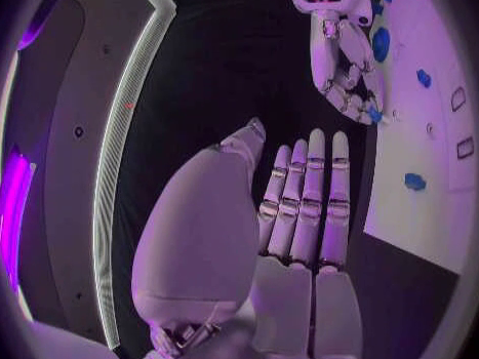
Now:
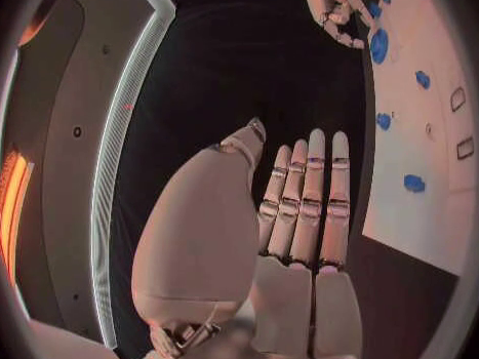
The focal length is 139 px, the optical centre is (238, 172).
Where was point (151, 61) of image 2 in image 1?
[151, 60]
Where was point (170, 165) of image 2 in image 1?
[172, 164]
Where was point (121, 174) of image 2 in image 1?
[123, 174]
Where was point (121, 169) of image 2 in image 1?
[123, 168]
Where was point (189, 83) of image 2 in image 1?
[189, 82]
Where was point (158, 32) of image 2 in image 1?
[158, 32]
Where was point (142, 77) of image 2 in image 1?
[142, 76]
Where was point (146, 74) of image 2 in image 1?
[146, 73]
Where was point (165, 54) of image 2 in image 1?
[166, 54]
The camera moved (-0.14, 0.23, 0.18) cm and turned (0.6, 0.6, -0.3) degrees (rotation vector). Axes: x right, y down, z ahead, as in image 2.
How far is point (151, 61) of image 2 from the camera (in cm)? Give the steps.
In image 1: (151, 60)
Lens distortion: too large to triangulate
Depth ≈ 116.1 cm
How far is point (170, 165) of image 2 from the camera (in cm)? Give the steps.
In image 1: (172, 164)
Lens distortion: too large to triangulate
Depth ≈ 67.9 cm
